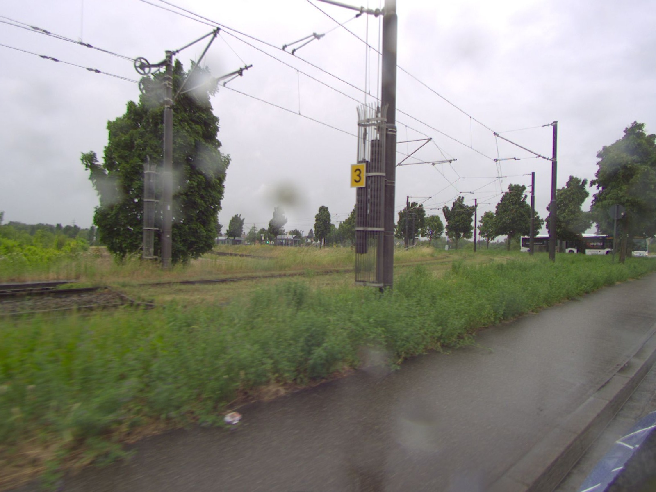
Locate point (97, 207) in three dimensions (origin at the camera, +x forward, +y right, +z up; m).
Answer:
(17.34, -10.20, 1.64)

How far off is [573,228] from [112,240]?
4807 centimetres

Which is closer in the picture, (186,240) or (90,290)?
(90,290)

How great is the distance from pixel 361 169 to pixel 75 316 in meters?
5.62

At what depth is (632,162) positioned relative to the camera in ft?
65.6

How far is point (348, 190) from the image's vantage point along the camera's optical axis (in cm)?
724

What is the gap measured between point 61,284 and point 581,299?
40.5 feet

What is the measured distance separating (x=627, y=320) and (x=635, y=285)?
285 inches

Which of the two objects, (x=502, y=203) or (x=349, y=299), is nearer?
(x=349, y=299)

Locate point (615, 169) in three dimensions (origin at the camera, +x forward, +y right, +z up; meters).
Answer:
(20.95, 14.09, 3.62)

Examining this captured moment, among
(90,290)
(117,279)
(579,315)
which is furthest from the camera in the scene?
(117,279)

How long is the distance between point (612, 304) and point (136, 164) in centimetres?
1661

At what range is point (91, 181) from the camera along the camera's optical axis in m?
17.1

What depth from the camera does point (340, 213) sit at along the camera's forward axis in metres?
7.14

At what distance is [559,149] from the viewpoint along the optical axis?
2092cm

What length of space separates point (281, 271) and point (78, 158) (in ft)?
34.5

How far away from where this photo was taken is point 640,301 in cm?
1015

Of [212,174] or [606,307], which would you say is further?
[212,174]

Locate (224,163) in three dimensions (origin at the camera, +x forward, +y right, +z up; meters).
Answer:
(20.26, -5.29, 4.02)

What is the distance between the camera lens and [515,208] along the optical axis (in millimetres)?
57925

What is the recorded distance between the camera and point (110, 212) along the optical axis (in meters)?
17.0

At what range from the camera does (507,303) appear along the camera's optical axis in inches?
278

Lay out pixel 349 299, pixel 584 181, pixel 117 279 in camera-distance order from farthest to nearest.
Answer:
pixel 584 181 > pixel 117 279 > pixel 349 299
